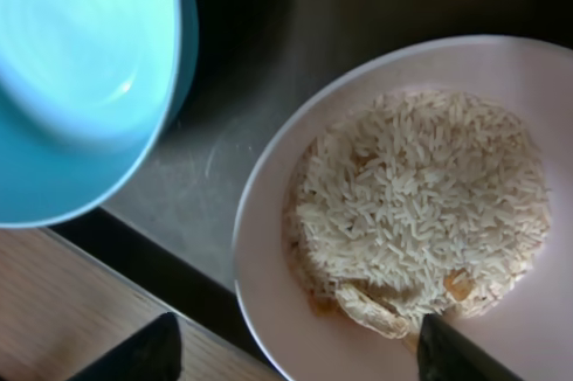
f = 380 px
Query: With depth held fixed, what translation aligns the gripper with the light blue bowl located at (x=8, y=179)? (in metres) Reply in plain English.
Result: 0.103 meters to the left and 0.024 meters up should do it.
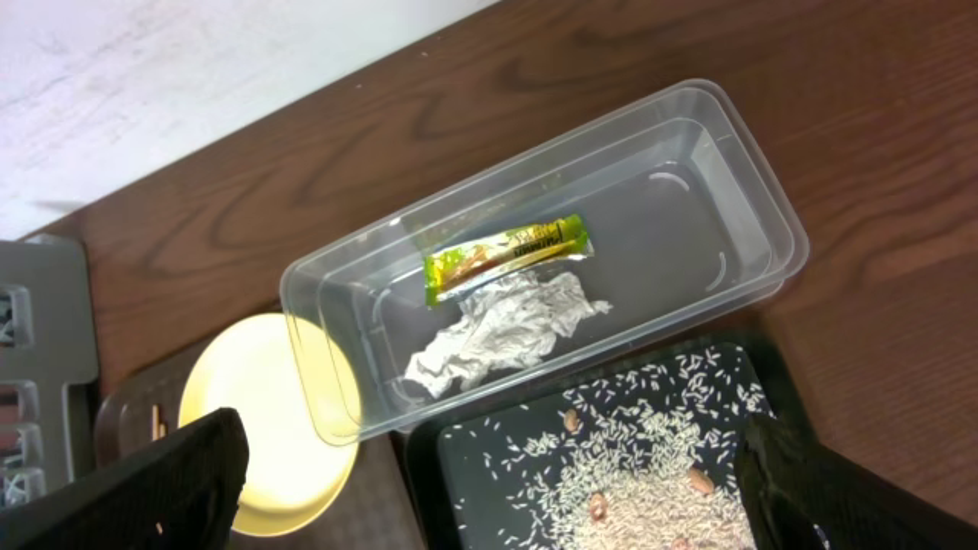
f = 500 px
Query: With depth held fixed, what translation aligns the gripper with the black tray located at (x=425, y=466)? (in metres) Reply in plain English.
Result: 0.049 meters to the left and 0.237 meters down should do it.
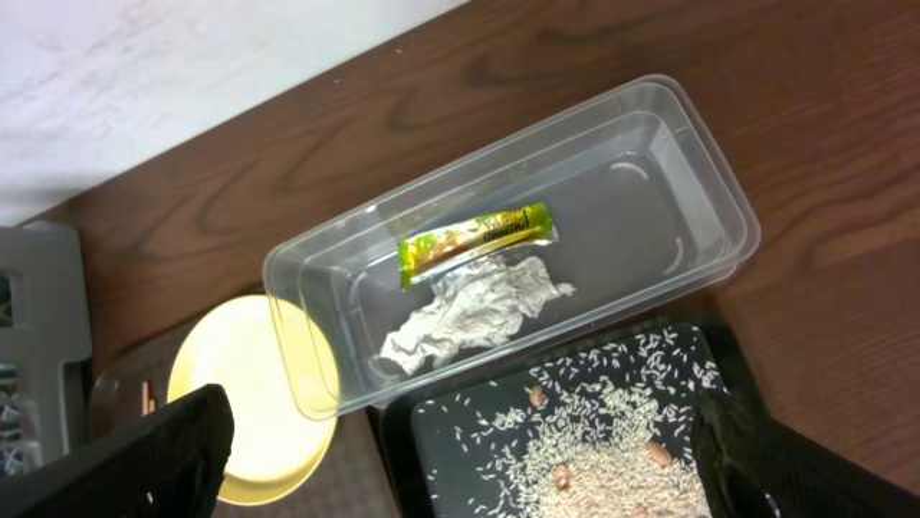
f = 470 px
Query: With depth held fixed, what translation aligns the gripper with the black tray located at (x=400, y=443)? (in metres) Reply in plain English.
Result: 0.049 meters to the left and 0.240 meters down should do it.
